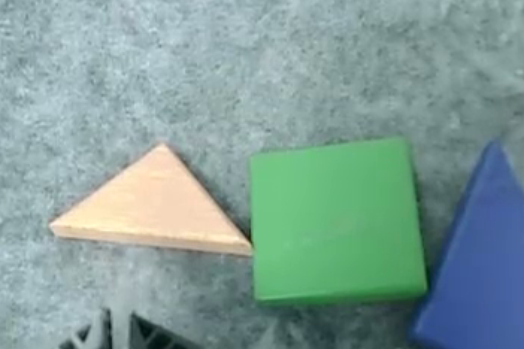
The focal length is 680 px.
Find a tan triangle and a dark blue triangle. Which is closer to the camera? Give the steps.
Tan triangle: pixel (153, 205), depth ≈ 16.9 cm
Dark blue triangle: pixel (523, 305), depth ≈ 14.8 cm
Compare the depths: 14.8 < 16.9
Closer: dark blue triangle
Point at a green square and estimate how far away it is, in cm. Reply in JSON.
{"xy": [338, 219], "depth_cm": 15.3}
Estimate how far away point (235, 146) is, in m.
0.177
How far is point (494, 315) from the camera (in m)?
0.148
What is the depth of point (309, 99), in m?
0.177
